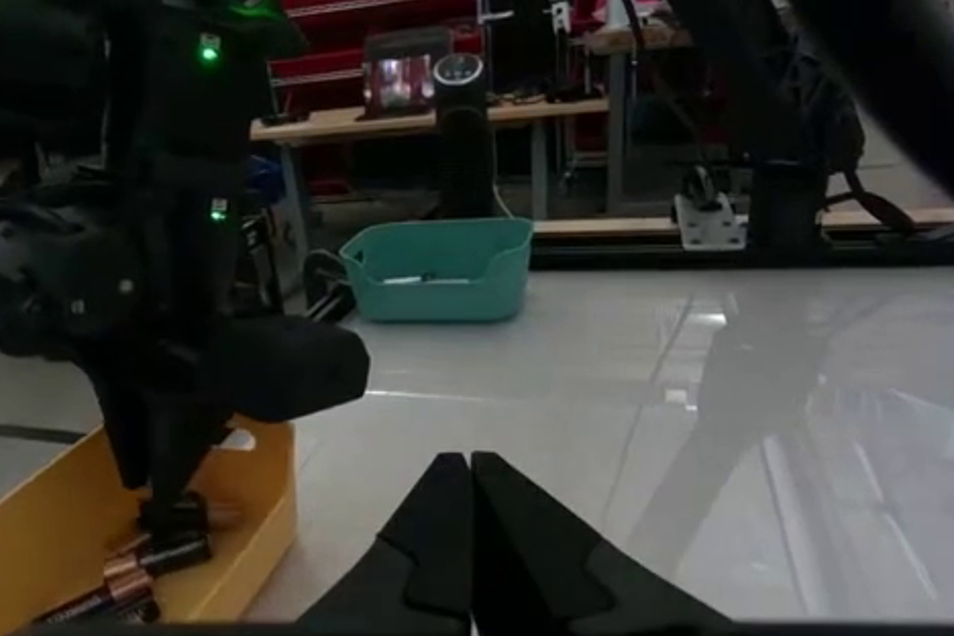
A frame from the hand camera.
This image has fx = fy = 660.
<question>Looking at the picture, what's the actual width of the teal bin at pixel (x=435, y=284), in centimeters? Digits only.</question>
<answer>14.5</answer>
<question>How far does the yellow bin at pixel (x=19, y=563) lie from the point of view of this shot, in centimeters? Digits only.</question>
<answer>27.3</answer>
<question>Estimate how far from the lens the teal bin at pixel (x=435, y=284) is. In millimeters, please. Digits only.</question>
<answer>518</answer>
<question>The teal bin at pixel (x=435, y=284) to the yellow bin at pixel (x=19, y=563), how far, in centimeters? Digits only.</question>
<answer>34.1</answer>
